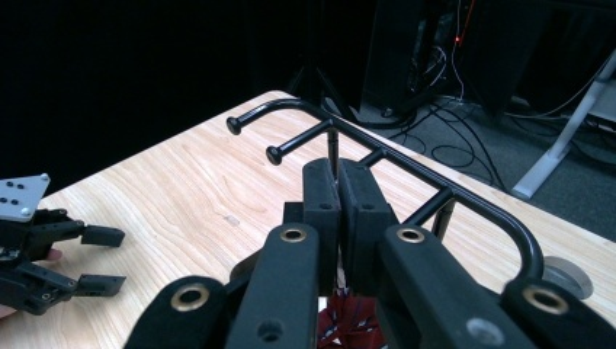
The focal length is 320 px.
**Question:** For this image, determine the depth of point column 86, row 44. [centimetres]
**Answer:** Somewhere near 70.3 centimetres.

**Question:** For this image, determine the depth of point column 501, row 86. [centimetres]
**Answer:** Somewhere near 136.5 centimetres.

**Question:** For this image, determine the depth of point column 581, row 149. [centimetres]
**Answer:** Somewhere near 148.0 centimetres.

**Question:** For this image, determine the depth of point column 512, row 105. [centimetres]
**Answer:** Somewhere near 177.8 centimetres.

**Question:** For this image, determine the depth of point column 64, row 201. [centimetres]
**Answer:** Somewhere near 43.6 centimetres.

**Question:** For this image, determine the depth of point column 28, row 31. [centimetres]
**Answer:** Somewhere near 61.8 centimetres.

